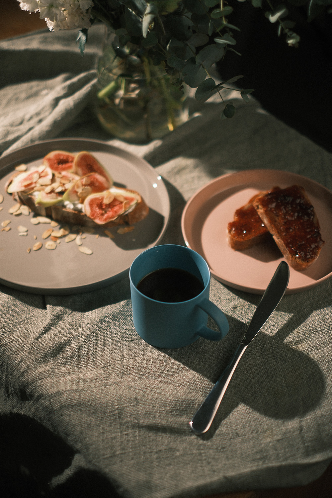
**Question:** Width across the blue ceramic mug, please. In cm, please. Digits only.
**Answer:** 7.1

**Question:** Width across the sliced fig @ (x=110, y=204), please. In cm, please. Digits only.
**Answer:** 3.3

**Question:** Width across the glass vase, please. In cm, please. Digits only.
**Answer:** 10.6

